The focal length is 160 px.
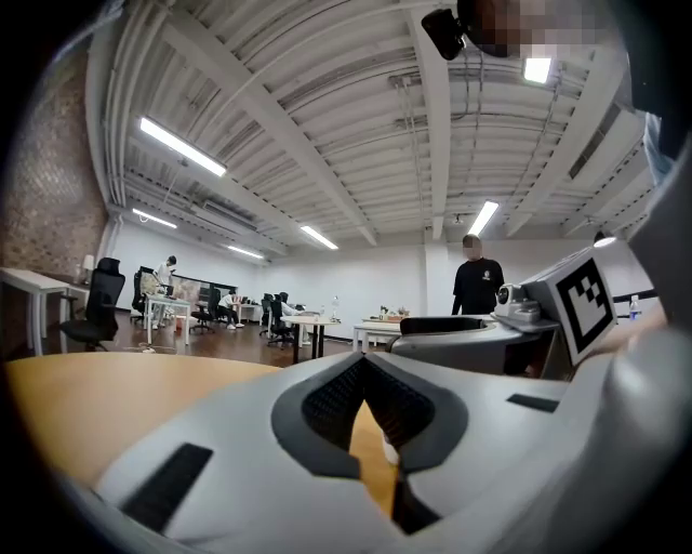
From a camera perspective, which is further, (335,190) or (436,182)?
(335,190)

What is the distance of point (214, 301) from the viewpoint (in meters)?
3.414

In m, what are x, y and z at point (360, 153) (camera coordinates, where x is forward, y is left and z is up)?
(1.853, -0.065, 1.597)

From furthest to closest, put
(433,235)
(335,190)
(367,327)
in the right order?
(433,235) → (335,190) → (367,327)

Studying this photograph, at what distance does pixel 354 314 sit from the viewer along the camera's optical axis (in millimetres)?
4005

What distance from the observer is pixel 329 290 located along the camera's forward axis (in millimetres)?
4311

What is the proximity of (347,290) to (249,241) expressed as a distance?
10.291 feet

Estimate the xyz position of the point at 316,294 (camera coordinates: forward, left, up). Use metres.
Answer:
(4.386, 1.082, -0.571)

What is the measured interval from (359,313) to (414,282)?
1530mm

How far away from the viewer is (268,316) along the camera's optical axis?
3.690m

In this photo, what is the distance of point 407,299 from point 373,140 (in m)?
3.206

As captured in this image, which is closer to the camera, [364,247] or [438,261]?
[438,261]

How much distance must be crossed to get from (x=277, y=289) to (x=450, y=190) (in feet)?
16.722

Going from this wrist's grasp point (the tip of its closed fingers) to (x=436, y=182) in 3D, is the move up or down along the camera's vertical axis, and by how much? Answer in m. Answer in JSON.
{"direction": "up", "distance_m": 1.334}

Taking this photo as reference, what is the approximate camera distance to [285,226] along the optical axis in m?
3.410

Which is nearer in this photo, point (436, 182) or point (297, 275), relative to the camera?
point (436, 182)

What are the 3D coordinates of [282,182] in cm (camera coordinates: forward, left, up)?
(237.0, 121.4, 153.4)

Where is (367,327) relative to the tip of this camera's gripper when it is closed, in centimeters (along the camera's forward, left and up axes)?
(175.8, -12.8, -57.7)

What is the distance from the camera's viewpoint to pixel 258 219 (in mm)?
3446

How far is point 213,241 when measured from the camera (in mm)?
3660

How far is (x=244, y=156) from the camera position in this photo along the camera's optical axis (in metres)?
1.757

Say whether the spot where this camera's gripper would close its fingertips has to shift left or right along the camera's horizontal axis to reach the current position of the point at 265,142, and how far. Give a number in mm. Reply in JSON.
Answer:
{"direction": "left", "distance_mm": 1171}

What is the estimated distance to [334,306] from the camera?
7.916 feet

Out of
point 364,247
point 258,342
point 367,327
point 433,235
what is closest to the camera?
point 367,327

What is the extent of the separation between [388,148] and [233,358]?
12.097 ft

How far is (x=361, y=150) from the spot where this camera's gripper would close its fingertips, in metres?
2.379

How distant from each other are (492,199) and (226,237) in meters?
6.543
